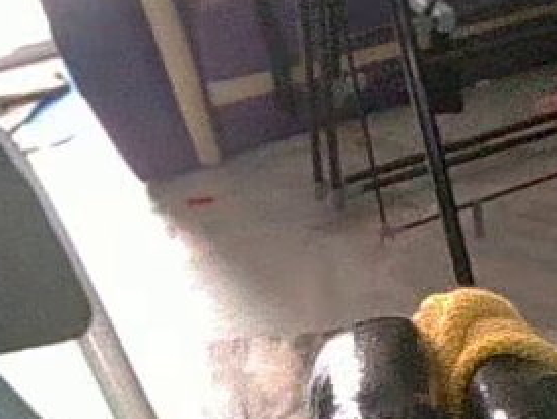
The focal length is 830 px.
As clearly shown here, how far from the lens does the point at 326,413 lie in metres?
0.076

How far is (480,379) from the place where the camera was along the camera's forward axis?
7.9cm

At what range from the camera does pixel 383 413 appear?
70 mm

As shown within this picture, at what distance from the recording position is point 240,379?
3.979ft

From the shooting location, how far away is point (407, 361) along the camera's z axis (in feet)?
0.259

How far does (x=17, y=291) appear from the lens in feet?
1.373

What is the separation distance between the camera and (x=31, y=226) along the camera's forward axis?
1.383 feet

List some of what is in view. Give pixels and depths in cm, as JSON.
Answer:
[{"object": "yellow cloth", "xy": [470, 332], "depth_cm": 9.2}]

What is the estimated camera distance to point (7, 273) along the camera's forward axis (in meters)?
0.417
